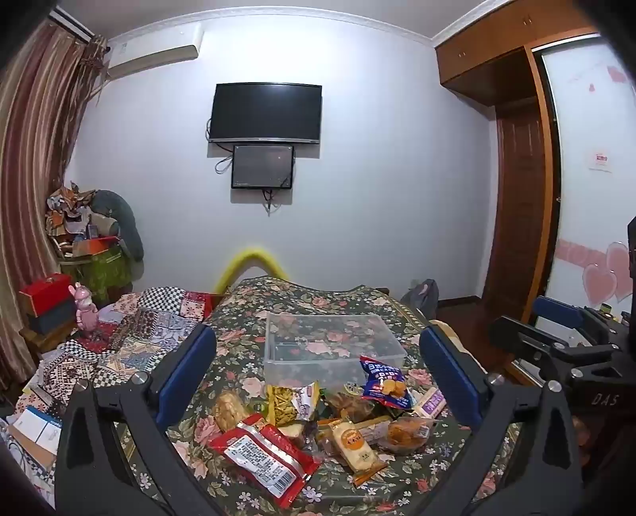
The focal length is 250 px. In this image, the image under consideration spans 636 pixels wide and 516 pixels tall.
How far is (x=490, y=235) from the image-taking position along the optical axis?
1.942 metres

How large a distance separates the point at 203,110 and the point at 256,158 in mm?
571

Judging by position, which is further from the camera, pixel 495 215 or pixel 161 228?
pixel 495 215

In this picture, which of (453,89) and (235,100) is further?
(453,89)

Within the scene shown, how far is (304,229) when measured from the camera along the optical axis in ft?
5.482

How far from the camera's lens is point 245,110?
1328 mm

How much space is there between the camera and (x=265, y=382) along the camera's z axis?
0.372 meters

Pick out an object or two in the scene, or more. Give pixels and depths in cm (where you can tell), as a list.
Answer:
- red packet (264, 455): 21.3 cm
- yellow packet (291, 400): 29.9 cm
- floral cloth (237, 488)
- blue biscuit packet (382, 383): 32.3 cm
- clear plastic box (331, 345)
- cream cake bar (356, 442): 23.7 cm

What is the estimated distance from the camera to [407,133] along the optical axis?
1.621 m

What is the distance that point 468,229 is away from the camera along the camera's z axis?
1928 millimetres

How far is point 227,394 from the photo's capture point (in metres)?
0.309

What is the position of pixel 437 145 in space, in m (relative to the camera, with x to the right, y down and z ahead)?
(0.970, -0.907, 1.686)

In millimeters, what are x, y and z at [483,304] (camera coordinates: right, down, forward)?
(1638, 480, 2001)

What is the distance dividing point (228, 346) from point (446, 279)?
205.0cm

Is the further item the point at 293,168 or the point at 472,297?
the point at 472,297

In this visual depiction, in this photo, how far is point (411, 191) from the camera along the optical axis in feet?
5.716

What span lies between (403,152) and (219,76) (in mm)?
1478

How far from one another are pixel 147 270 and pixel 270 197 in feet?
3.592
